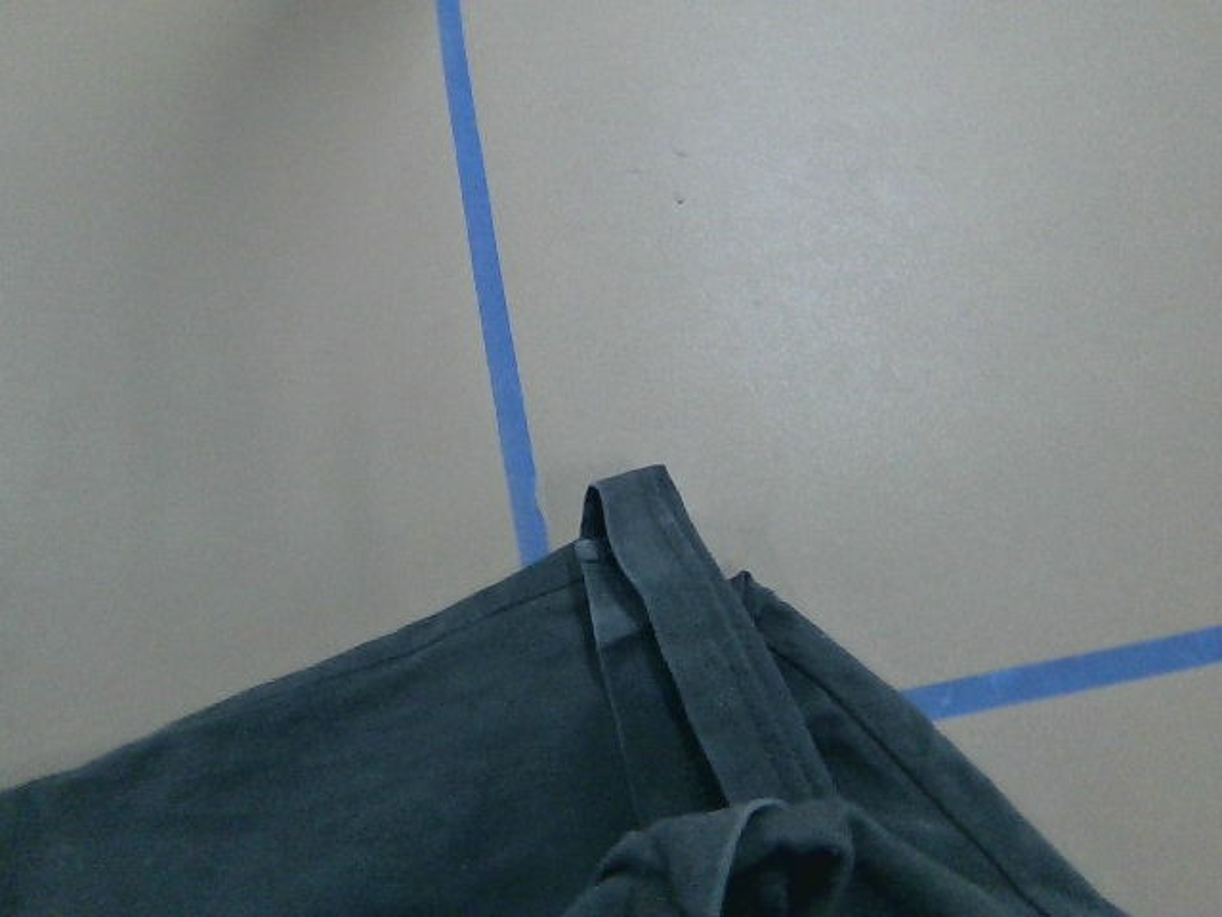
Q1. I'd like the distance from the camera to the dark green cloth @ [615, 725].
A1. 0.259 m

